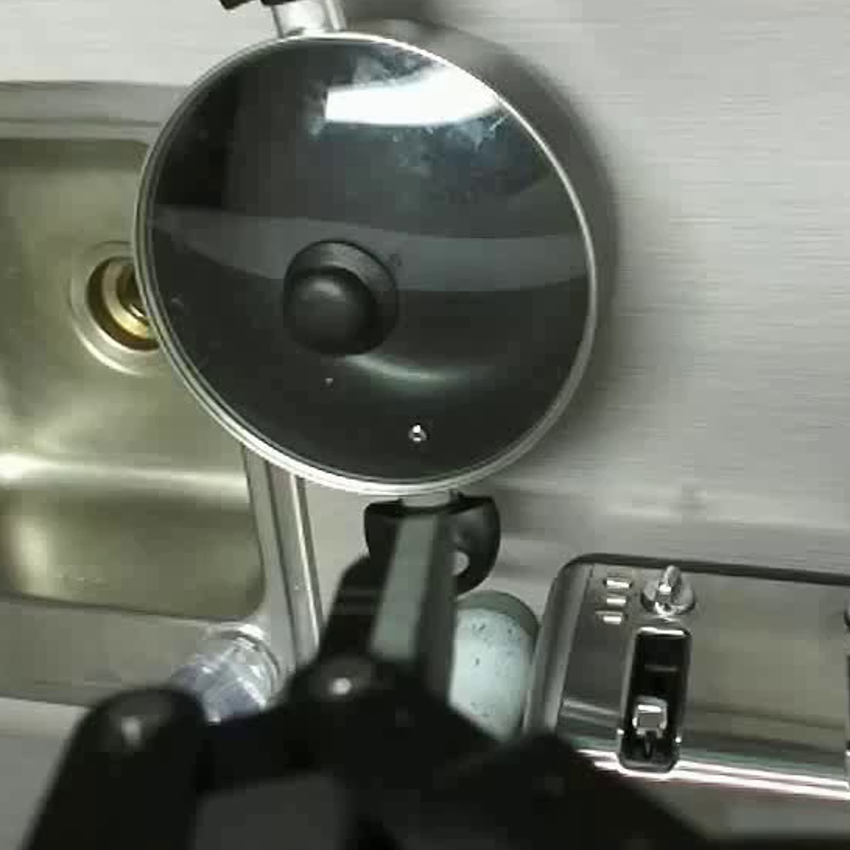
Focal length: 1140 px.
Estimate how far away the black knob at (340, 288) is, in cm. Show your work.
Real span ≈ 5.4 cm
Endpoints: (340, 242), (340, 355)
Span in the image = 355 - 242 = 113 px
Distance from the camera = focal length * real span / span in the image = 1140 * 5.4 / 113 = 54.5 cm
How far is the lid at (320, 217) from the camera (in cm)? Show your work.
Real span ≈ 23.8 cm
Endpoints: (193, 90), (537, 434)
Span in the image = sqrt((537 - 193)^2 + (434 - 90)^2) = 486 px
Distance from the camera = focal length * real span / span in the image = 1140 * 23.8 / 486 = 55.8 cm
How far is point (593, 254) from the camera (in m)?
0.551
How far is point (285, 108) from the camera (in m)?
0.545
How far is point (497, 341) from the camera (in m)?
0.583
